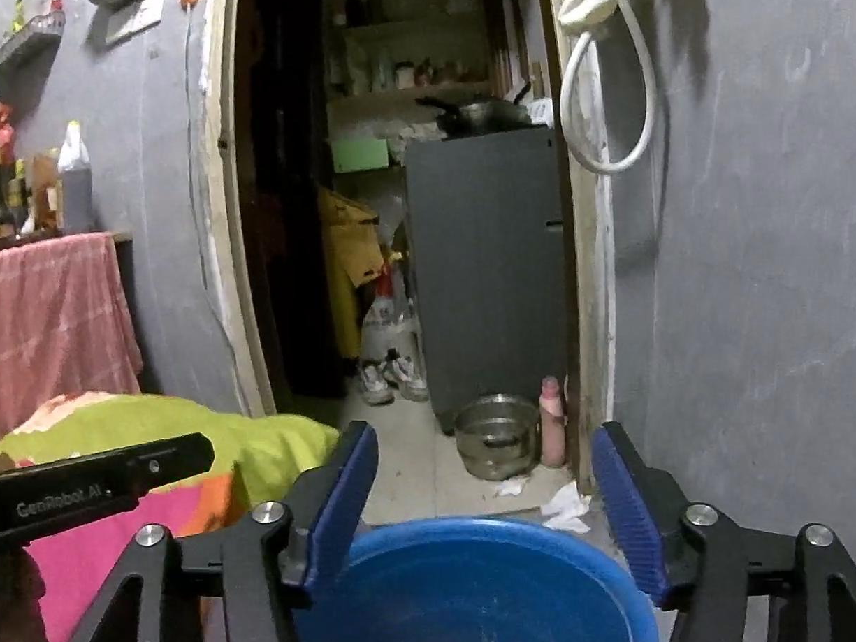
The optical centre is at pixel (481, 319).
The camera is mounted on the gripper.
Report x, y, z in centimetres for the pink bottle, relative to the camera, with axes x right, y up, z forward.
(18.3, -24.7, 101.4)
